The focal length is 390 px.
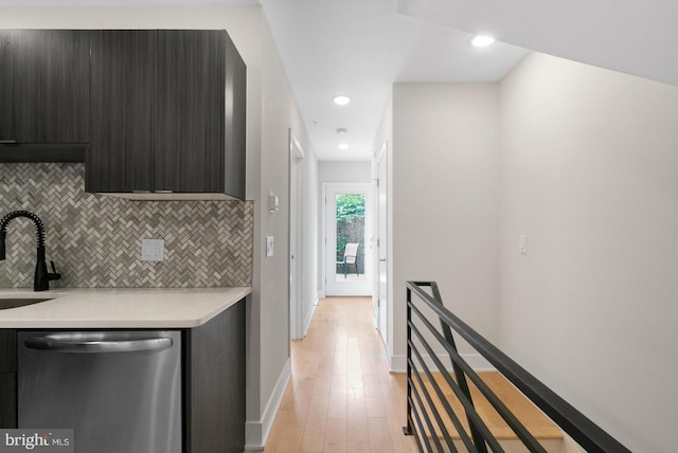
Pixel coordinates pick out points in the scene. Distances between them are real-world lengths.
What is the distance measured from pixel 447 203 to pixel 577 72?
139 cm

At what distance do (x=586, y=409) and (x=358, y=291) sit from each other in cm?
504

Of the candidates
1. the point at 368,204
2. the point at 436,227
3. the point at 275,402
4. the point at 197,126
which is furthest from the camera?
the point at 368,204

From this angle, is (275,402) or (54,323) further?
(275,402)

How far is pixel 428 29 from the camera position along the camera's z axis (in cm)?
249

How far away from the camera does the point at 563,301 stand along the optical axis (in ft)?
7.70

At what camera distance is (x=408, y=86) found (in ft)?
11.1

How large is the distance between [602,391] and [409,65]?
8.09 ft

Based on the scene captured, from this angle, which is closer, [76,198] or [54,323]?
[54,323]

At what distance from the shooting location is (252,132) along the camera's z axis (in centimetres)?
222

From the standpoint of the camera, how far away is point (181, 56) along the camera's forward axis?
5.99 ft

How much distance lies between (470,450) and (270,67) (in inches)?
91.2

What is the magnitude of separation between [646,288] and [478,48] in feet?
6.25

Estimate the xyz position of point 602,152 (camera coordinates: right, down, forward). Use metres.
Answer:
(1.35, -0.38, 1.98)

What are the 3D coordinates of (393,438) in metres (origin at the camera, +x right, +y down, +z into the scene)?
(0.32, 1.25, 2.27)

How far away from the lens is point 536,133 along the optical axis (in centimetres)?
269

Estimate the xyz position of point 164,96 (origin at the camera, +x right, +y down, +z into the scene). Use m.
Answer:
(-0.82, -0.61, 1.83)

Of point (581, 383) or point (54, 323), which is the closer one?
point (54, 323)

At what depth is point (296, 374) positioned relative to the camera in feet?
10.8

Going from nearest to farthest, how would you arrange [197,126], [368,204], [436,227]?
[197,126] < [436,227] < [368,204]

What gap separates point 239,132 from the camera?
2.10m

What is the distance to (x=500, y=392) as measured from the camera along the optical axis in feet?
9.55

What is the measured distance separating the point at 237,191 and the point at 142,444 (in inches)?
46.6
